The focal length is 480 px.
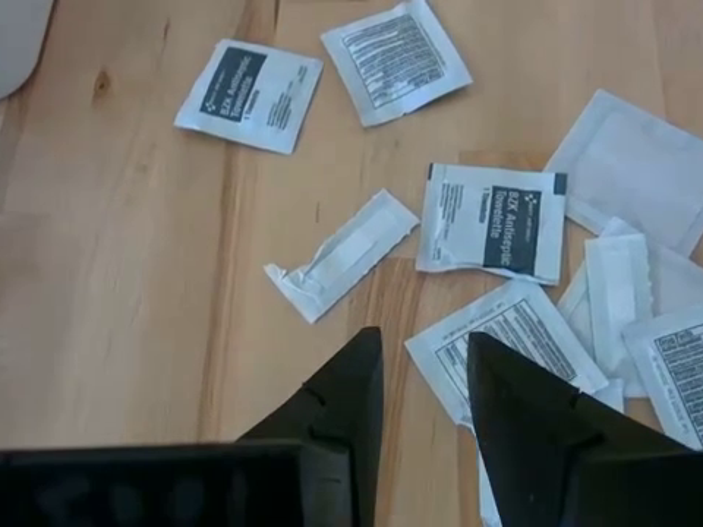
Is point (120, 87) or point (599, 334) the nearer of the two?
point (599, 334)

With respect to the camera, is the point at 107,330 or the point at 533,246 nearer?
the point at 533,246

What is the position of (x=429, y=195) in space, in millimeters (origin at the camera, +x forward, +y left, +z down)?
(195, -33, -28)

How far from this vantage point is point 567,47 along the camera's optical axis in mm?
204

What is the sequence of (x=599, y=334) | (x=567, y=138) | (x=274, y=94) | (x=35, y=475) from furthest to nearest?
(x=274, y=94) > (x=567, y=138) > (x=599, y=334) > (x=35, y=475)

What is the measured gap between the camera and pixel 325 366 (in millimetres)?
85

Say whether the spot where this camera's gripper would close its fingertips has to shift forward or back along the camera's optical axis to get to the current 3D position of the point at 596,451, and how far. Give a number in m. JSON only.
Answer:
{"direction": "back", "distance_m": 0.053}

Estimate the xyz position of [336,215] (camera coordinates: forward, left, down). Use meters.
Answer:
(0.201, 0.006, -0.020)

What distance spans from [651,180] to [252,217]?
0.17 metres

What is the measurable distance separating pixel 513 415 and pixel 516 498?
1.4 centimetres

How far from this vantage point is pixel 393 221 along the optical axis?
195 mm

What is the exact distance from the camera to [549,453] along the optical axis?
62mm

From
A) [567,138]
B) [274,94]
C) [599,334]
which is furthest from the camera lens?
[274,94]

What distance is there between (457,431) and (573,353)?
5.2cm

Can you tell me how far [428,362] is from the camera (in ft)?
0.59

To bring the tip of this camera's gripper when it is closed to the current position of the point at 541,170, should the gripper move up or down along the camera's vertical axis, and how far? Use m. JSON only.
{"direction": "up", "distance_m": 0.059}

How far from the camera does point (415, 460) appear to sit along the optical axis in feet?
0.56

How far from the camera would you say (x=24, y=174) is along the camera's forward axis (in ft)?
0.76

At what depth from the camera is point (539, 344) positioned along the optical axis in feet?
0.57

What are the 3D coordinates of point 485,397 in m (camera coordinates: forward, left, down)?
(0.088, -0.025, 0.025)

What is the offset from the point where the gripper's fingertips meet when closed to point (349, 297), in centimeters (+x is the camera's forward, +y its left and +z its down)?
(8.2, 1.9, -0.6)

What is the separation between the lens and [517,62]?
0.677 ft

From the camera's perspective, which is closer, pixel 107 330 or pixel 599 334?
pixel 599 334

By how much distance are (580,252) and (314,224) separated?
0.355 ft

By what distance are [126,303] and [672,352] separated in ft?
0.71

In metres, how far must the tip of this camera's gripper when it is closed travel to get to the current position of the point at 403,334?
0.08

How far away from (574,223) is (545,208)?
0.01 metres
